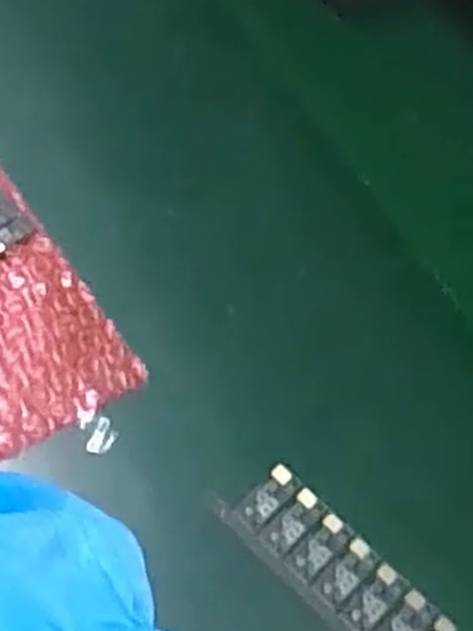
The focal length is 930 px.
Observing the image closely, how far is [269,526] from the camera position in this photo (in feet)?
1.044

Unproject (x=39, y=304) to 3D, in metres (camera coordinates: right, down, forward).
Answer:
(-0.077, -0.004, 0.356)

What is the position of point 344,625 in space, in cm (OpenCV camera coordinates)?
(3.5, 10.0, 30.5)

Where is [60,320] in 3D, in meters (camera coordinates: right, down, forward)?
(-0.068, 0.002, 0.352)

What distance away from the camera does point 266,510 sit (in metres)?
0.321

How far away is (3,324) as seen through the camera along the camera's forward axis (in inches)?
13.88

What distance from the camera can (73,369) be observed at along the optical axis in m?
0.342

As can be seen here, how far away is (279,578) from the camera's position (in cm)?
31.0

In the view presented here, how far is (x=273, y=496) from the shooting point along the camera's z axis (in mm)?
324

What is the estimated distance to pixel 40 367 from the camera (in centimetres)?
34.3

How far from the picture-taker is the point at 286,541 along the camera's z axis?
0.316 meters

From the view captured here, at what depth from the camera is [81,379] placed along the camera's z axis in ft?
1.118
